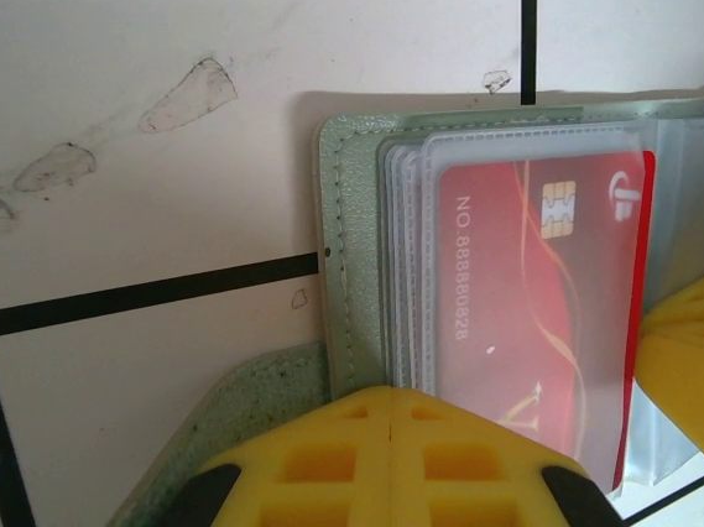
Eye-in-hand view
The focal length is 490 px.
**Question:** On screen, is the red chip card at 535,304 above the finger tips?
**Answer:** Yes.

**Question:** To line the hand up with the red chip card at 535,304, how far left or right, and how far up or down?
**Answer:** 2.9 centimetres to the right, then 1.5 centimetres up.

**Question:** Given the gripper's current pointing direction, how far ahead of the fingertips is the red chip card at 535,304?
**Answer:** 1.4 centimetres.

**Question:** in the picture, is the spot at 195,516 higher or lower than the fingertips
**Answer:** Lower.

